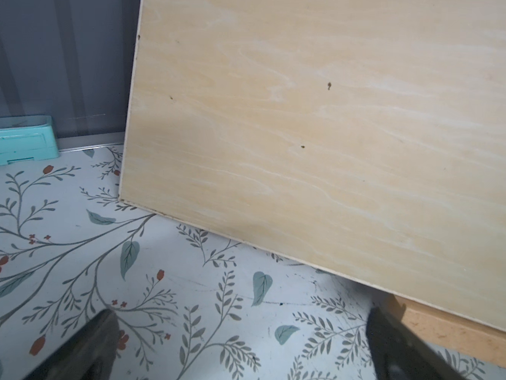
Operator: Work out how far left or right the small teal box seen at (8, 139) is from the claw.
(A) left 20.6cm
(B) right 20.6cm
Robot: A
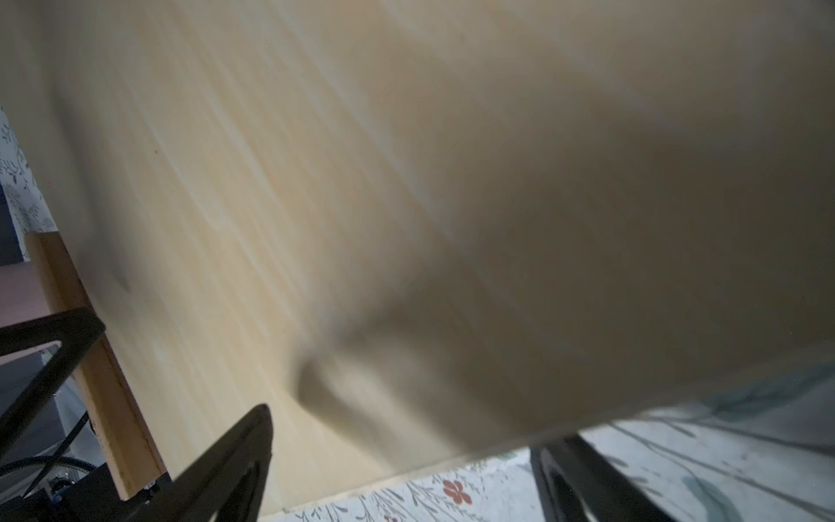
Operator: Work out how far left or right the wooden strip seen at (128, 448) is from the claw.
(A) left 17.9cm
(B) right 17.9cm
Robot: A
